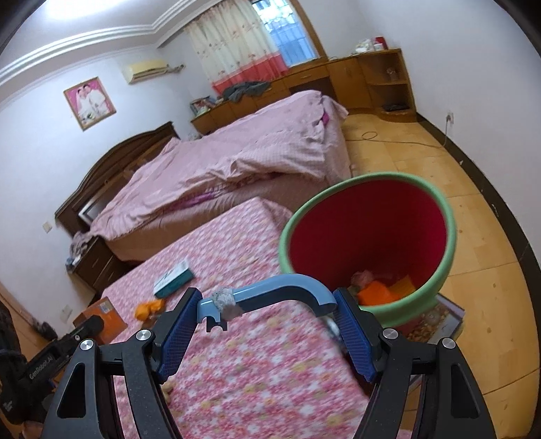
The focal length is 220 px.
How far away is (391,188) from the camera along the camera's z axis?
316 mm

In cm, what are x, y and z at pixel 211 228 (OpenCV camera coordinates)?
(-13.3, 2.0, 47.8)

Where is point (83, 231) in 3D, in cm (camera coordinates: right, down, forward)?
(-181.7, 7.6, 152.9)

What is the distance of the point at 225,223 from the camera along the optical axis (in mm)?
466

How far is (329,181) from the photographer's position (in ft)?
2.366

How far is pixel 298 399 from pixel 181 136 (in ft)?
11.551

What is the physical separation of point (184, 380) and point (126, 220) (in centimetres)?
147.9

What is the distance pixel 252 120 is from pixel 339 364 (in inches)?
75.02

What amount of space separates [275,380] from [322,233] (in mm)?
253

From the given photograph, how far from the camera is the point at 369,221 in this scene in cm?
37.3

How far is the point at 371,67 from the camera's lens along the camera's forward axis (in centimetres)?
176.6

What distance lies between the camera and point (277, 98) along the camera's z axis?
2.694 metres

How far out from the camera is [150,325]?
312mm

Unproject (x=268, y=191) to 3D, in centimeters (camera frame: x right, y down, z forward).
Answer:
(-0.8, -10.2, 79.4)

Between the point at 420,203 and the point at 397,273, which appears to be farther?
the point at 397,273

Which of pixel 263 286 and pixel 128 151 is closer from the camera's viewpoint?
pixel 263 286

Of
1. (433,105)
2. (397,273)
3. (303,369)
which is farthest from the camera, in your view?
(433,105)

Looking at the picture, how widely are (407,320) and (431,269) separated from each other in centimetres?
16.7

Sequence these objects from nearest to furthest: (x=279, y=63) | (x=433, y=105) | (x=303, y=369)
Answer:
(x=303, y=369), (x=433, y=105), (x=279, y=63)

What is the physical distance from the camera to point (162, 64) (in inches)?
97.38

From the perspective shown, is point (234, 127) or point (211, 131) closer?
point (234, 127)

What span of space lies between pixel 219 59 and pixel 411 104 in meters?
2.801

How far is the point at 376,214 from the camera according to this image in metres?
0.360
